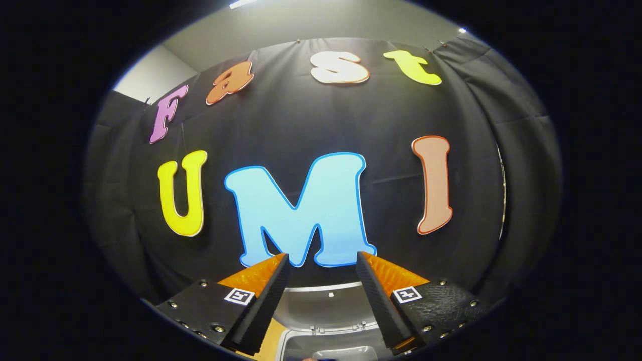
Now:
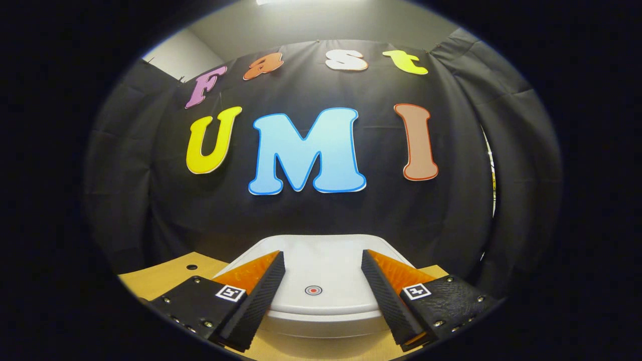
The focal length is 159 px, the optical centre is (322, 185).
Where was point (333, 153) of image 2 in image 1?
[337, 224]
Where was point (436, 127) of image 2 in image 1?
[454, 160]
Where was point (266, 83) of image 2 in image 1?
[234, 110]
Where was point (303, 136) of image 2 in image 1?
[293, 203]
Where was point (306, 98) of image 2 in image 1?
[289, 134]
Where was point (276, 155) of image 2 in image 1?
[262, 229]
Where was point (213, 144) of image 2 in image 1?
[186, 202]
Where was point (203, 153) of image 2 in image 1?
[179, 212]
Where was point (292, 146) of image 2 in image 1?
[281, 217]
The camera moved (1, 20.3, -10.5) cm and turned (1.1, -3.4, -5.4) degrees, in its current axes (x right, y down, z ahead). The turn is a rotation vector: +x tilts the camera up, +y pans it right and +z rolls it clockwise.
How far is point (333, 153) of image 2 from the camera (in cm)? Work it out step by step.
Match in image 1: (337, 224)
Lens distortion: too large to triangulate
Depth by eye ≈ 42.8 cm
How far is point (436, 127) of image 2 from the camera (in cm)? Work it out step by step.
Match in image 1: (454, 160)
Lens distortion: too large to triangulate
Depth by eye ≈ 43.0 cm
